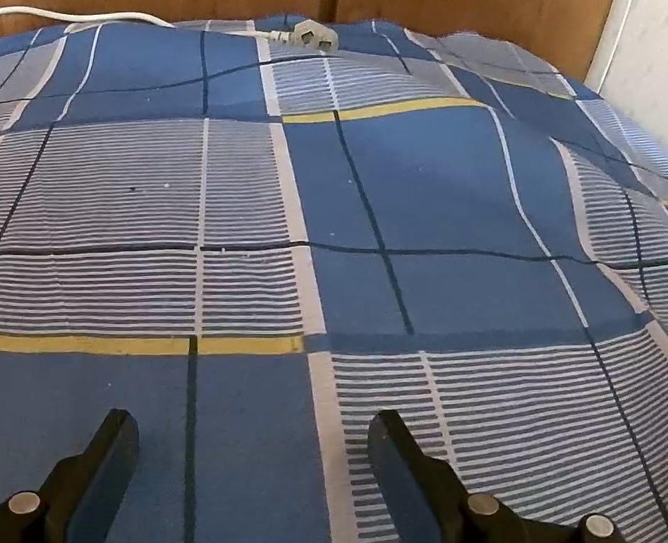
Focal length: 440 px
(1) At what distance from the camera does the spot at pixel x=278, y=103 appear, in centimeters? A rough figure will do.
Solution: 25 cm
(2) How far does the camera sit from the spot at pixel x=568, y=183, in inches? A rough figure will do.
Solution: 9 in
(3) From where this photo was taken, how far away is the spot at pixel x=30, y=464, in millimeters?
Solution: 93 mm
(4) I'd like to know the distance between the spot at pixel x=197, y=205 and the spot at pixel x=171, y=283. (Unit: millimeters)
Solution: 46 mm
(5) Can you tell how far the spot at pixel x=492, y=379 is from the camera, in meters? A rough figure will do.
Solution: 0.15 m
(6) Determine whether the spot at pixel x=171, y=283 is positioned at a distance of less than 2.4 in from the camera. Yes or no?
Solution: No
